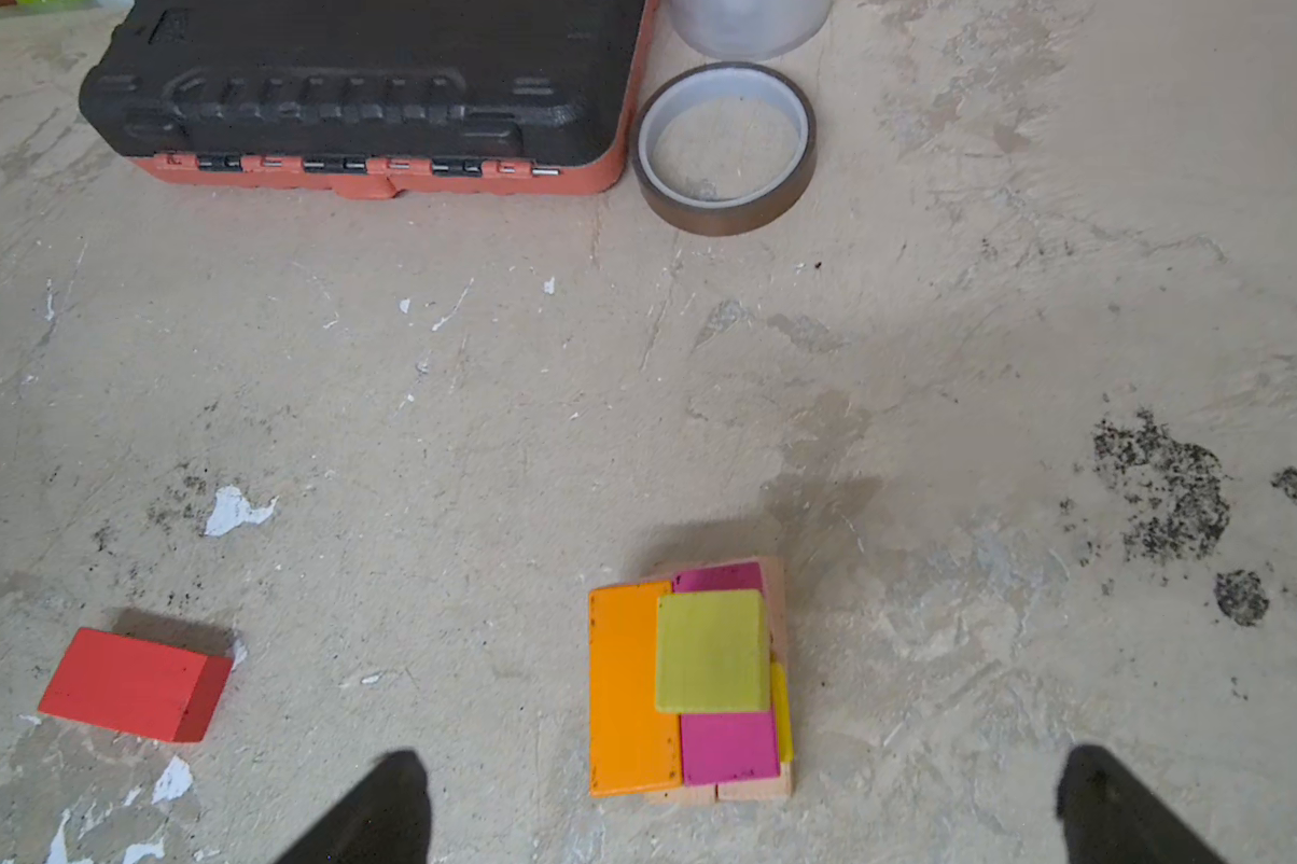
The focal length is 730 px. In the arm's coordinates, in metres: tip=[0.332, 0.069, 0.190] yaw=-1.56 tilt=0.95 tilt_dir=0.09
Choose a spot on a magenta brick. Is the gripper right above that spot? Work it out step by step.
Magenta brick: at (730, 744)
Going straight down, the gripper lands at: (787, 788)
Offset right in the image ~ -0.016 m
Offset up in the image ~ 0.011 m
Image right, in the arm's axes = (cos(yaw), sin(yaw)) = (cos(-1.56), sin(-1.56)) = (0.011, -1.000)
Image up, in the arm's axes = (-sin(yaw), cos(yaw)) = (1.000, 0.011)
Move = offset right * image right + offset up * image up = -0.016 * (0.011, -1.000) + 0.011 * (1.000, 0.011) = (0.011, 0.016) m
Target = tip + move = (0.332, 0.069) + (0.011, 0.016) = (0.343, 0.085) m
Length of the move = sqrt(0.011**2 + 0.016**2) = 0.019 m
Lined up (within 0.02 m)? 0.019 < 0.02, so yes
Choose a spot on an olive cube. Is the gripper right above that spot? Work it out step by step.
Olive cube: at (709, 650)
Going straight down, the gripper lands at: (787, 788)
Offset right in the image ~ -0.019 m
Offset up in the image ~ 0.033 m
Image right, in the arm's axes = (cos(yaw), sin(yaw)) = (cos(-1.56), sin(-1.56)) = (0.011, -1.000)
Image up, in the arm's axes = (-sin(yaw), cos(yaw)) = (1.000, 0.011)
Move = offset right * image right + offset up * image up = -0.019 * (0.011, -1.000) + 0.033 * (1.000, 0.011) = (0.033, 0.019) m
Target = tip + move = (0.332, 0.069) + (0.033, 0.019) = (0.365, 0.088) m
Length of the move = sqrt(0.033**2 + 0.019**2) = 0.038 m
Lined up (within 0.02 m)? 0.038 >= 0.02, so no
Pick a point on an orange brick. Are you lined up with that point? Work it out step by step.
Orange brick: at (630, 687)
Going straight down, the gripper lands at: (787, 788)
Offset right in the image ~ -0.048 m
Offset up in the image ~ 0.028 m
Image right, in the arm's axes = (cos(yaw), sin(yaw)) = (cos(-1.56), sin(-1.56)) = (0.011, -1.000)
Image up, in the arm's axes = (-sin(yaw), cos(yaw)) = (1.000, 0.011)
Move = offset right * image right + offset up * image up = -0.048 * (0.011, -1.000) + 0.028 * (1.000, 0.011) = (0.027, 0.048) m
Target = tip + move = (0.332, 0.069) + (0.027, 0.048) = (0.359, 0.117) m
Length of the move = sqrt(0.027**2 + 0.048**2) = 0.055 m
Lined up (within 0.02 m)? 0.055 >= 0.02, so no
